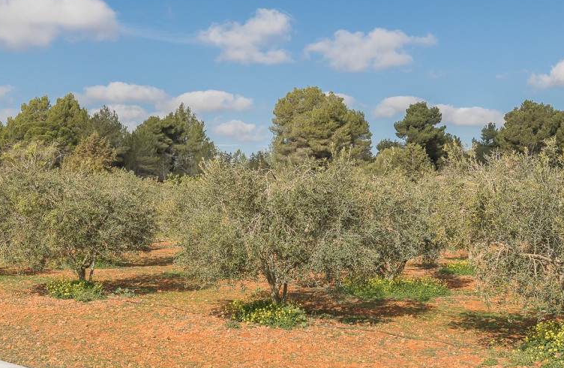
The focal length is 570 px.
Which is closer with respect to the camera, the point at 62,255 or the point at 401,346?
the point at 401,346

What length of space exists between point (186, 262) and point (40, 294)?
6651 millimetres

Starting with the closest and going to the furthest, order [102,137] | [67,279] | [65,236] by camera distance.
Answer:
1. [65,236]
2. [67,279]
3. [102,137]

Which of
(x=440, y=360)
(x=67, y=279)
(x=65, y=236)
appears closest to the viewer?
(x=440, y=360)

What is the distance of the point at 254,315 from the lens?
1441cm

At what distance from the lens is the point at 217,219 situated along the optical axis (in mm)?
13444

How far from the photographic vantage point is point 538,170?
11131 millimetres

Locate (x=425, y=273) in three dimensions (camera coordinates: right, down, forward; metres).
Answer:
(5.83, 3.63, 22.88)

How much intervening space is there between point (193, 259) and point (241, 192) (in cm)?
231

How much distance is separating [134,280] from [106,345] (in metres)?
9.39

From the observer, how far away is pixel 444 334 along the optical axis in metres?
13.5

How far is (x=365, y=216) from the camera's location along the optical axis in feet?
45.8

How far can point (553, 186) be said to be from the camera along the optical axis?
35.2ft

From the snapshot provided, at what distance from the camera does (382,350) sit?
1203 cm

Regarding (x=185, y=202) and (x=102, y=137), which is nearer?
(x=185, y=202)

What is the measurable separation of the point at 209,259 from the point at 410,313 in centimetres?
615

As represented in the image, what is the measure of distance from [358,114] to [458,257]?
3715 cm

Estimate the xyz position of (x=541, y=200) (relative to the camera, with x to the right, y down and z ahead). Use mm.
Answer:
(4933, 324, 10578)

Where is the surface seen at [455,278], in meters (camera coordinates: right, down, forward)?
(6.81, 3.69, 22.04)

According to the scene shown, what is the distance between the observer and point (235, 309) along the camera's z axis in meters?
15.1

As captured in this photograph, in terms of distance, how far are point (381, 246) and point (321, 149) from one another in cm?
4195

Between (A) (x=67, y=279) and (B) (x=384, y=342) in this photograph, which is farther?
(A) (x=67, y=279)

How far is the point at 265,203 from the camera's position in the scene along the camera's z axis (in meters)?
13.2
